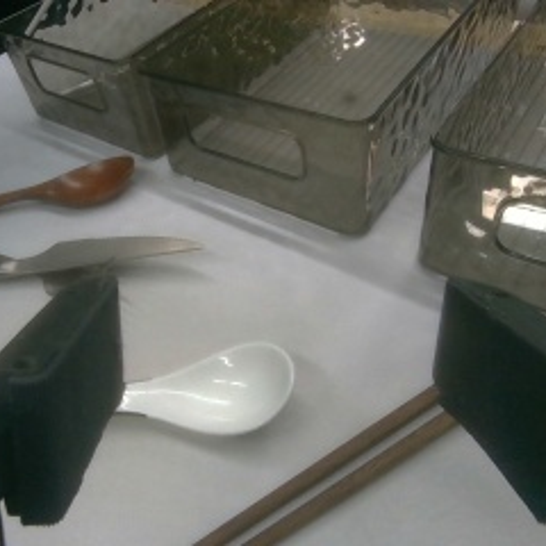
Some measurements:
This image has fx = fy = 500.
Question: If x-coordinates increased from the right edge toward the left edge, would the white spoon located at <219, 396> have a lower x-coordinate than the brown wooden spoon located at <92, 185>?
[1] yes
[2] no
Answer: 1

Question: To push the white spoon located at <219, 396> toward the brown wooden spoon located at <92, 185>, which side of the white spoon located at <219, 396> does my hand go on, right or left, from the camera's view?
[1] right
[2] left
Answer: 1

